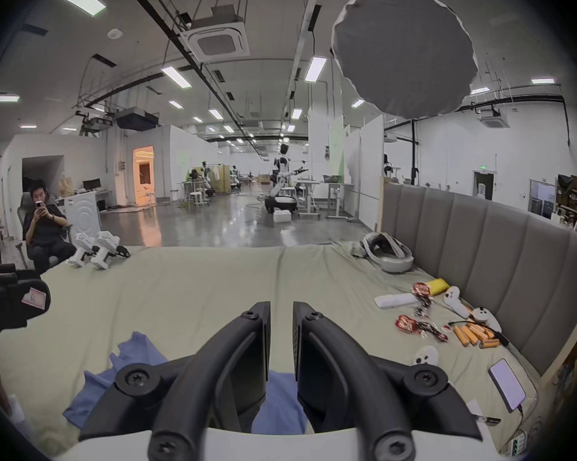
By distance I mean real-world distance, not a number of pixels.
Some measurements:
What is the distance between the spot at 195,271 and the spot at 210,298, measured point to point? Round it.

About 0.2 metres.

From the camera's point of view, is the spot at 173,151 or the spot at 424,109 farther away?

The spot at 173,151.

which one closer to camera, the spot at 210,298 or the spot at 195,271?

The spot at 210,298.

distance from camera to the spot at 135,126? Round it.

About 4.6 metres.

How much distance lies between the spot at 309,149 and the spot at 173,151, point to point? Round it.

About 4.9 metres.

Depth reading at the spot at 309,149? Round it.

About 5.6 metres.

